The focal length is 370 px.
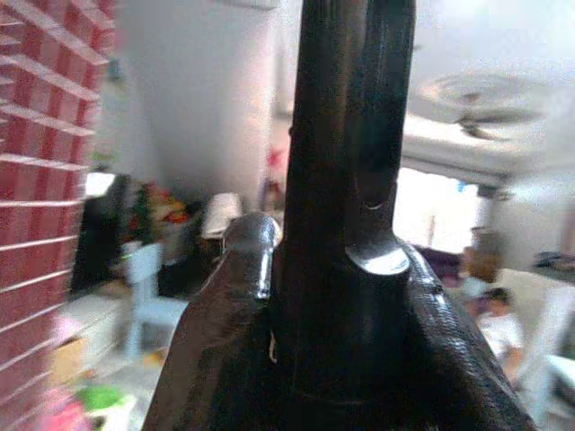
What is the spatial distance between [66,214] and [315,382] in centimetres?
53.0

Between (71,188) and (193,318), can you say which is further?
(71,188)

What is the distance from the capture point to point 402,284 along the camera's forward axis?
0.200 ft

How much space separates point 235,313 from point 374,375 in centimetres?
2.5

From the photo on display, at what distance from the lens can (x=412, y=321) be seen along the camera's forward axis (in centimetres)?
6.1

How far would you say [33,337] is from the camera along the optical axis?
1.591 ft

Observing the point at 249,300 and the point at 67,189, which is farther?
the point at 67,189

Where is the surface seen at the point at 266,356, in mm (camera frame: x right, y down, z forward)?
(-4, 24, 62)

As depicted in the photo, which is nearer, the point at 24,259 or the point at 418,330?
the point at 418,330

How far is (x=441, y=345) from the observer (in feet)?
0.185

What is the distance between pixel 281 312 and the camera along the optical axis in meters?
0.064

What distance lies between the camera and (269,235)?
8.3 centimetres

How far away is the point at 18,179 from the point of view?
39.0 centimetres

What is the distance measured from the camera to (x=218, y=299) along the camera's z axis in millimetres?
64

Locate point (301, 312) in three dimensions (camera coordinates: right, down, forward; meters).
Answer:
(0.002, 0.017, 0.062)

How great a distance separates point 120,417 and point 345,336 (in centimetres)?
121.9

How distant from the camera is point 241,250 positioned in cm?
7.6

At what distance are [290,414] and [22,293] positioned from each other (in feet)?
1.643

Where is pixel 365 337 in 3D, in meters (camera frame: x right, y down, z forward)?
(0.012, 0.021, 0.060)
